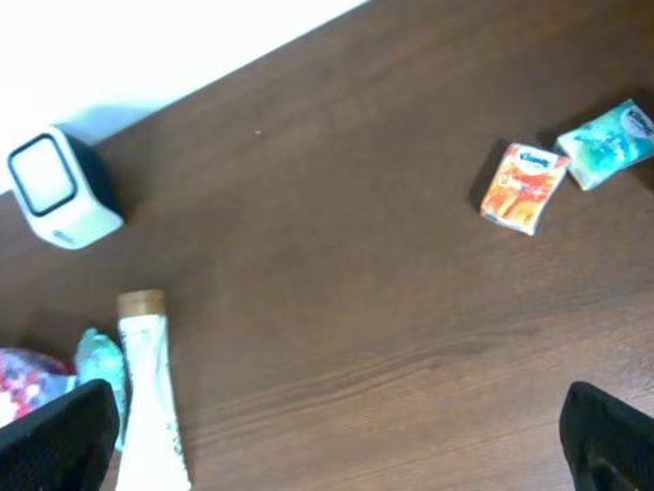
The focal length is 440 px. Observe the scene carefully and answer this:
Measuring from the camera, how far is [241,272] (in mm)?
499

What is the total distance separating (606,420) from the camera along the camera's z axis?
0.255ft

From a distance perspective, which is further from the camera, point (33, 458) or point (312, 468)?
point (312, 468)

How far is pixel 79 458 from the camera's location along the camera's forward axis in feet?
0.275

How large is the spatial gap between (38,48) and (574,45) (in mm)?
550

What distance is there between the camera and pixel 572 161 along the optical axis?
0.395 metres

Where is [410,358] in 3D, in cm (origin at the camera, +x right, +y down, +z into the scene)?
(8.1, 10.8, 42.4)

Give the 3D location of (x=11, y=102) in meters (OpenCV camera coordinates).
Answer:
(-0.363, -0.164, 0.509)

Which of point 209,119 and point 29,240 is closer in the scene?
point 209,119

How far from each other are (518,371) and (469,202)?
0.165m

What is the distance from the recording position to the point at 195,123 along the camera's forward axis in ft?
1.861

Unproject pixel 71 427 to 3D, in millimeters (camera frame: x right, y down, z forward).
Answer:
(-47, 33, 81)

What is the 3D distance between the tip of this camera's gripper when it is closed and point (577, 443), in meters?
0.050

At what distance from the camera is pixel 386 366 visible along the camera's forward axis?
1.406ft

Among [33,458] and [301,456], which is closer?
[33,458]

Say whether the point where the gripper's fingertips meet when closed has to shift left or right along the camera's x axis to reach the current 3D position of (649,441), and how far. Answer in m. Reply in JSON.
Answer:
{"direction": "right", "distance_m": 0.049}

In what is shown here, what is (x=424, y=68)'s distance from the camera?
0.488 metres

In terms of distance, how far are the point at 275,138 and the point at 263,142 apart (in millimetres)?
16

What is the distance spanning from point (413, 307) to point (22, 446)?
38.8 cm

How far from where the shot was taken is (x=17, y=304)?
588 millimetres

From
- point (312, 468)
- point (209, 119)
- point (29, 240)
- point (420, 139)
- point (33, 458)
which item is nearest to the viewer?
point (33, 458)

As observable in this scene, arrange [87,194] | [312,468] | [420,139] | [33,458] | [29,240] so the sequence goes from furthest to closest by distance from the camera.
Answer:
[29,240]
[87,194]
[420,139]
[312,468]
[33,458]

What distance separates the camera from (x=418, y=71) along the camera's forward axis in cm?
48.9

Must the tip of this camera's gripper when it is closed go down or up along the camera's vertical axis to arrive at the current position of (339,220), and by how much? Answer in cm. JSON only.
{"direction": "up", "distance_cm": 6.2}

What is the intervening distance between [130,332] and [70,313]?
15.8 centimetres

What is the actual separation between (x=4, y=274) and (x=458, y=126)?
620 mm

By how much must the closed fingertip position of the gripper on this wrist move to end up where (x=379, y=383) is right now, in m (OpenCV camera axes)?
(0.049, 0.099, 0.332)
